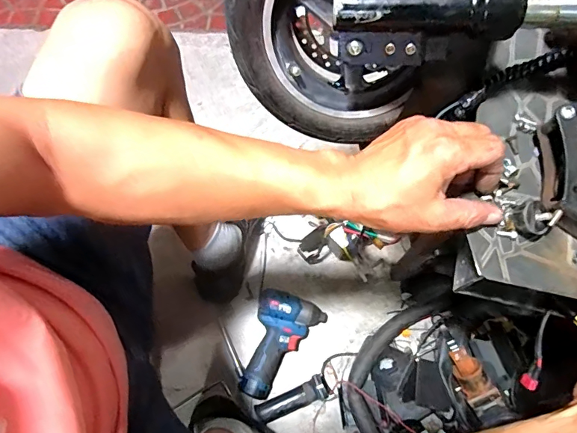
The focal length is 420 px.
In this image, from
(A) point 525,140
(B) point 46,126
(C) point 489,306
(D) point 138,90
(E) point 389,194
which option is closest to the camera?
(B) point 46,126

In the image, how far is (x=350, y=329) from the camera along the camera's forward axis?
78.5 centimetres

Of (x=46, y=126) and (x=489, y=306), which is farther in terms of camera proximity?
(x=489, y=306)

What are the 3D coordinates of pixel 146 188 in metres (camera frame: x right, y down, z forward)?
(-0.108, -0.021, 0.319)

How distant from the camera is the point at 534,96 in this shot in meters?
0.408

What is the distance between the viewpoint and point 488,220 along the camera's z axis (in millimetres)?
350

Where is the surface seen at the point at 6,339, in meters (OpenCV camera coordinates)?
(-0.181, 0.079, 0.270)

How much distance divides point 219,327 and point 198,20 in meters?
0.730

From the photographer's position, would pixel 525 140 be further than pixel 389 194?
Yes

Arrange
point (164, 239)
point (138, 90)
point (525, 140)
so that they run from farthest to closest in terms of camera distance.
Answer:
point (164, 239), point (138, 90), point (525, 140)

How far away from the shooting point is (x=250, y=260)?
82.6 cm

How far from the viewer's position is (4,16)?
3.484ft

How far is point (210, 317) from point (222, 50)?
24.01 inches

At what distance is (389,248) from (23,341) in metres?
0.675

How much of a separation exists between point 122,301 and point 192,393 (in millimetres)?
322

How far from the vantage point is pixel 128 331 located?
541mm

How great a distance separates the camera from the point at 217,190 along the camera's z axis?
0.328 meters

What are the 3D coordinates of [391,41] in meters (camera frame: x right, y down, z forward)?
(0.088, -0.150, 0.356)

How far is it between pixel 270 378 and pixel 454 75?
0.601 m

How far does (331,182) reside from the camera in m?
0.344

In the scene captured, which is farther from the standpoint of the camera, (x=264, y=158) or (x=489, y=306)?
(x=489, y=306)

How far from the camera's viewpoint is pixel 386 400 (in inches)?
28.49

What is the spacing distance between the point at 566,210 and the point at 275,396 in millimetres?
585
